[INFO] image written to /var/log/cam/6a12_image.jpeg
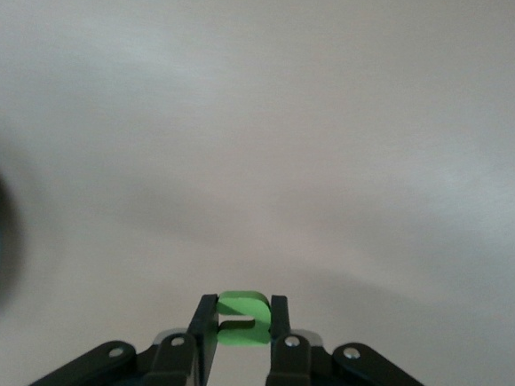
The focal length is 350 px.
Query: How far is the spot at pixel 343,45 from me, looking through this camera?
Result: 0.24 m.
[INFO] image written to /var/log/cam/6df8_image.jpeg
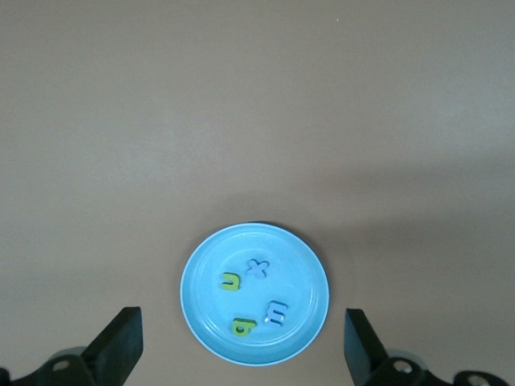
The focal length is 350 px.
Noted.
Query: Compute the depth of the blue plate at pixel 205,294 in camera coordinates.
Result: 0.48 m.
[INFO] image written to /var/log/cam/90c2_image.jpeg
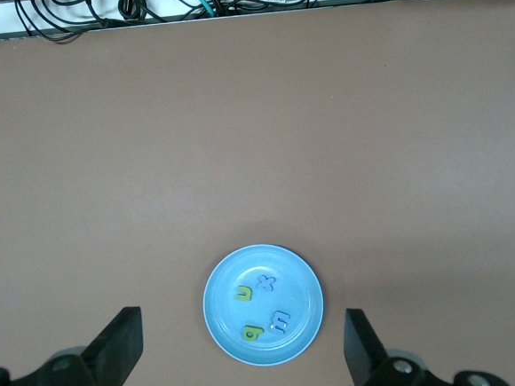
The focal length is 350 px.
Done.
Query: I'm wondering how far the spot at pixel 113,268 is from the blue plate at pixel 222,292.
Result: 0.20 m.
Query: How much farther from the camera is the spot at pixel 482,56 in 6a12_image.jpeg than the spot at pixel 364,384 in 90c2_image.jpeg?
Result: 0.14 m.
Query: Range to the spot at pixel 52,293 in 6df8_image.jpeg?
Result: 0.51 m.
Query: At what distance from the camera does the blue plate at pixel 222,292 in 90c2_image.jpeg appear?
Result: 0.59 m.
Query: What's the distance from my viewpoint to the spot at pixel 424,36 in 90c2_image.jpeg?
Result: 0.61 m.
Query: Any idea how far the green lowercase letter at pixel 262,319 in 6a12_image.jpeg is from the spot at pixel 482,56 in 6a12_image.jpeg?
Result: 0.23 m.
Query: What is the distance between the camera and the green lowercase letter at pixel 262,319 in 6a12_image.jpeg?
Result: 0.15 m.
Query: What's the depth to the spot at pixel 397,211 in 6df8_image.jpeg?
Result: 0.46 m.
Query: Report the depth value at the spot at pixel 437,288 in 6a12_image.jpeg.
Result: 0.26 m.
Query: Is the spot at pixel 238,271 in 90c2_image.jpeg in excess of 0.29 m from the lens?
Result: Yes.
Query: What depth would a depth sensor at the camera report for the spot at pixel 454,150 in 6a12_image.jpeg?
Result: 0.25 m.
